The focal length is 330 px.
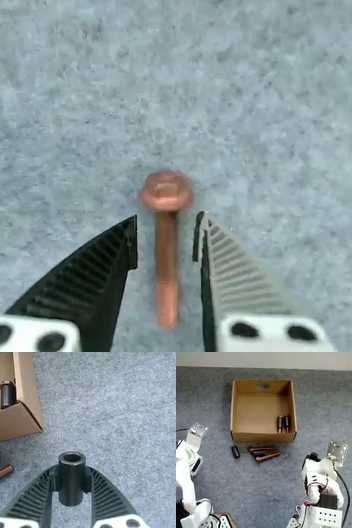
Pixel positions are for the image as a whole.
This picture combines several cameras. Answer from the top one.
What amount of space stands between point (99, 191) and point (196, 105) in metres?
0.05

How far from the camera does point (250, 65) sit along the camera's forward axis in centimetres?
11.5

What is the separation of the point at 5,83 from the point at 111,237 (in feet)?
0.23

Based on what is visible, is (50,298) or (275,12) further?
(275,12)

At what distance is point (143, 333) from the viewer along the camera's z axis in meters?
0.16

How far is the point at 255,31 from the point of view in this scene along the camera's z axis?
11.2 centimetres

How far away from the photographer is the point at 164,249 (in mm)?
136

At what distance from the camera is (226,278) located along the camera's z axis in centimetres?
9.2

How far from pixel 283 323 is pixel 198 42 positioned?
0.289 ft

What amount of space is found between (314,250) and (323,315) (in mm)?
35

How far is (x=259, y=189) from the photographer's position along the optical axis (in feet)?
0.43

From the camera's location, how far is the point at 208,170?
12.9 cm

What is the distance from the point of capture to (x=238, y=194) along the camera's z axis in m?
0.13

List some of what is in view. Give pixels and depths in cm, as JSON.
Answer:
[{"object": "copper bolt", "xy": [165, 253], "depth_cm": 13.7}]

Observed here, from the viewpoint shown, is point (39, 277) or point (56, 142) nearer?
point (56, 142)

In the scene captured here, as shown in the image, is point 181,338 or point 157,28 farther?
point 181,338

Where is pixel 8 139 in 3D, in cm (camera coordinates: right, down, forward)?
(-6.5, -1.4, 12.6)

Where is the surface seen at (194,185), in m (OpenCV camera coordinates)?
(0.007, 0.004, 0.132)
